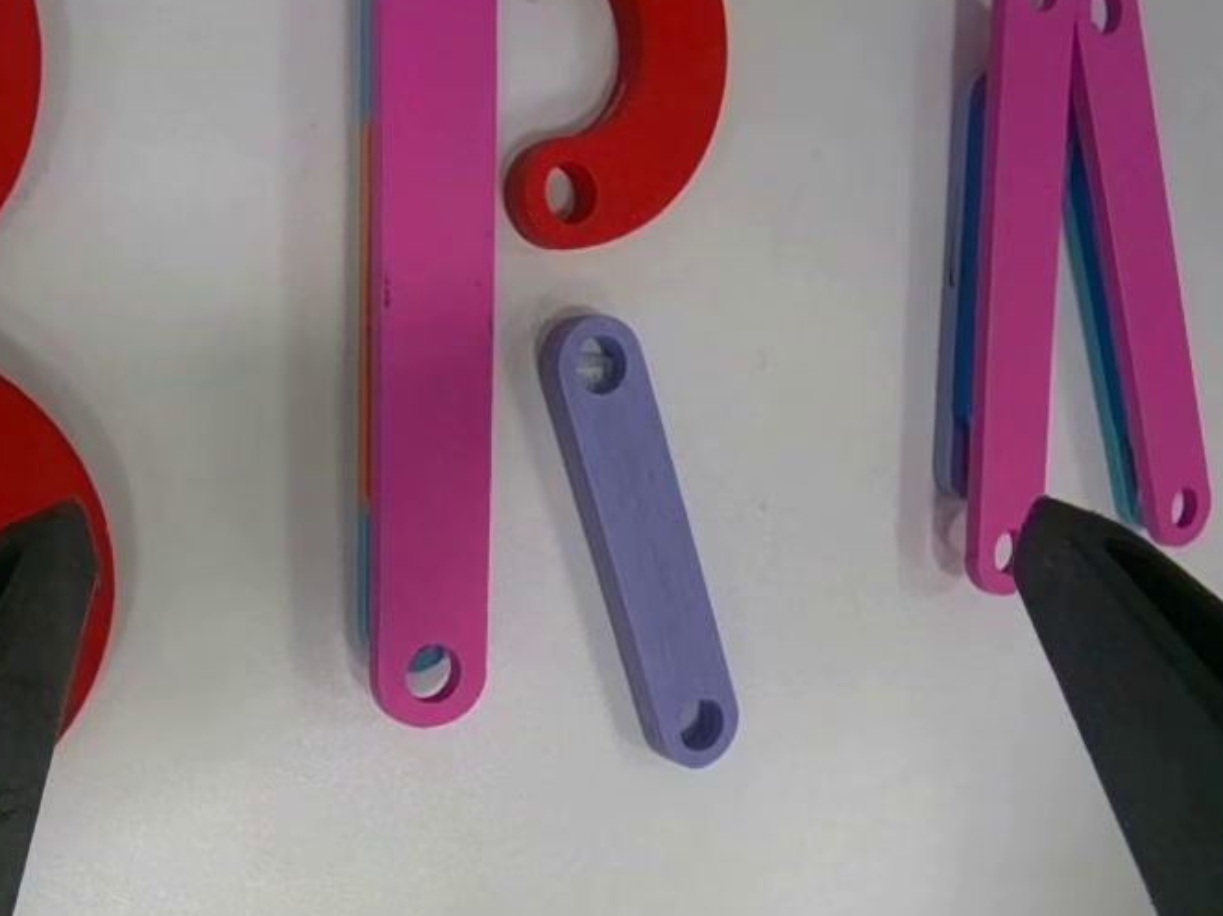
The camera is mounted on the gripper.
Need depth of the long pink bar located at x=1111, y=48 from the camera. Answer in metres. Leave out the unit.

0.245

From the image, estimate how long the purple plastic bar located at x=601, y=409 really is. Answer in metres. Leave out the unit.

0.086

